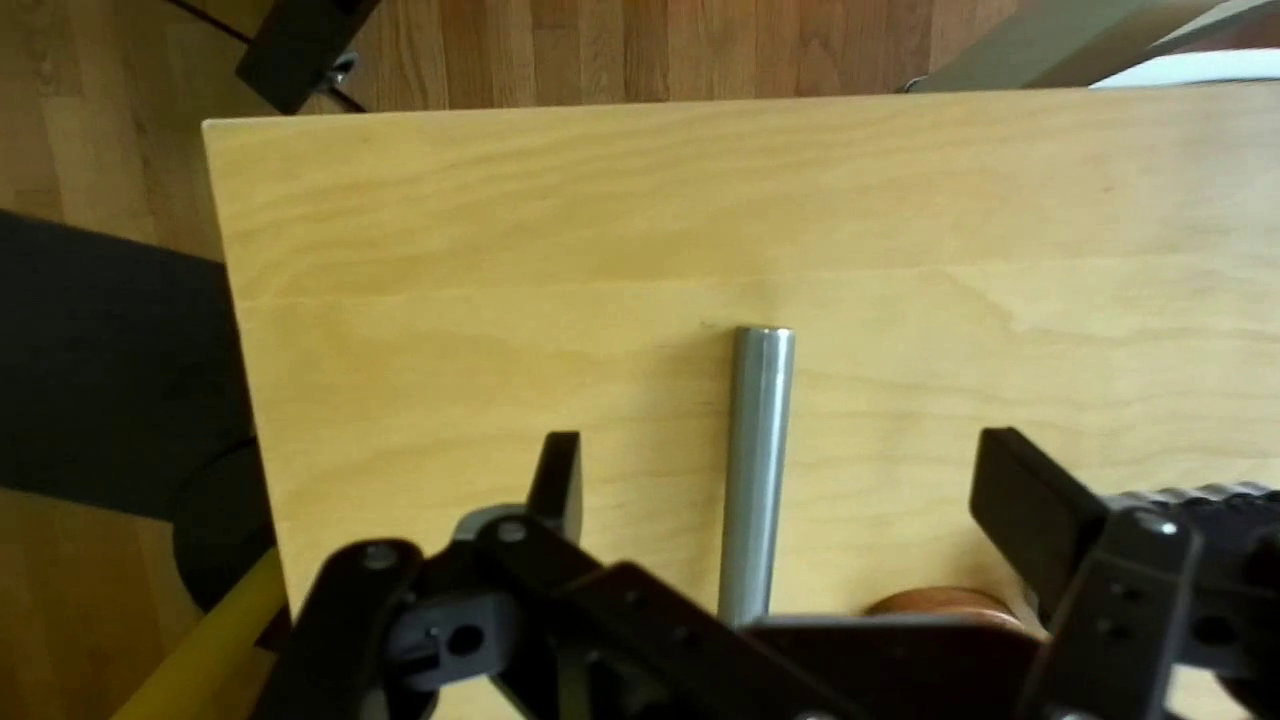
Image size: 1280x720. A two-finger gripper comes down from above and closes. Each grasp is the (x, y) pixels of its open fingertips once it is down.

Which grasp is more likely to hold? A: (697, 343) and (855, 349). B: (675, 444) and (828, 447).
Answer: B

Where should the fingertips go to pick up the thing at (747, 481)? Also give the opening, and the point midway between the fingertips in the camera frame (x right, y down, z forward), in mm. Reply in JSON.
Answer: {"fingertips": [[695, 466], [804, 468]], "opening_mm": 43, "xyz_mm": [41, 40, 286]}

